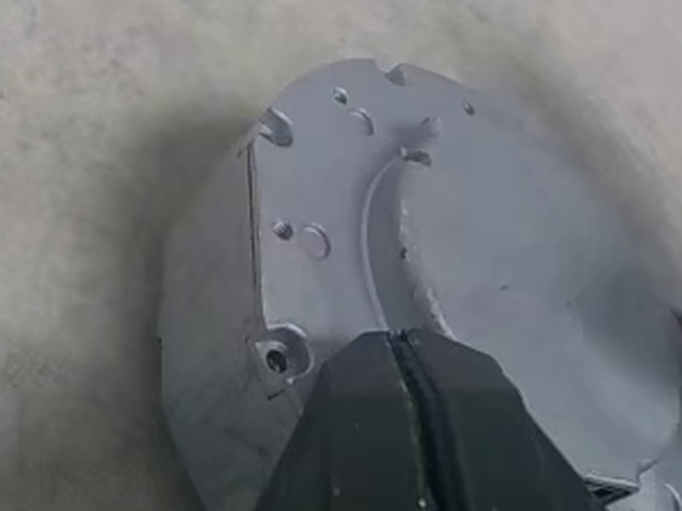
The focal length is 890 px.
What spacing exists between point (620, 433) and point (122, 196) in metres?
0.080

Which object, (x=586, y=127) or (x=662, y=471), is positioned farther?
(x=586, y=127)

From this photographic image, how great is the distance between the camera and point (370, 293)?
11.3cm

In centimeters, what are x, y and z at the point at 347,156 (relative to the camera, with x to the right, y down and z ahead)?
(0.1, -1.4, 12.4)

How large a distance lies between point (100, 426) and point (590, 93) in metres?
0.193

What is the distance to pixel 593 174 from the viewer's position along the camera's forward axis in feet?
0.776

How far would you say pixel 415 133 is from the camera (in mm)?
135

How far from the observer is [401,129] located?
0.439 ft

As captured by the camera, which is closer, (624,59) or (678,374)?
(678,374)

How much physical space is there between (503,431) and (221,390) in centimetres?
4.3

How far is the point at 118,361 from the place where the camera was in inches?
4.62

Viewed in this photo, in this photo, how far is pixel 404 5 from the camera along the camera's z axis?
210 millimetres

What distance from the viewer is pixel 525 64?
0.241 m

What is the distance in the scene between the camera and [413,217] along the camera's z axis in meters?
0.125

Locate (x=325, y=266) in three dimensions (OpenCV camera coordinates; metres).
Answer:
(-0.002, 0.002, 0.111)

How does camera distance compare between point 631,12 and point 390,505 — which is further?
point 631,12

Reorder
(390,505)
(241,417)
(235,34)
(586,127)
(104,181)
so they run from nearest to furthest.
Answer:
(390,505)
(241,417)
(104,181)
(235,34)
(586,127)

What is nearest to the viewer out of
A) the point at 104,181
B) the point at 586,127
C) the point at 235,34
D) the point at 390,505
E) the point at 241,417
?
the point at 390,505

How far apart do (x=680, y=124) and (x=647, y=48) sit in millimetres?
32

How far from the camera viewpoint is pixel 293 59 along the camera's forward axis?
0.172 m

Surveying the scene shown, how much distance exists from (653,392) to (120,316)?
0.082 meters

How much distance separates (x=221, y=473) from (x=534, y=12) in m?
0.194

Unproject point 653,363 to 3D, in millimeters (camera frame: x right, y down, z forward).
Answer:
(49, 17, 143)
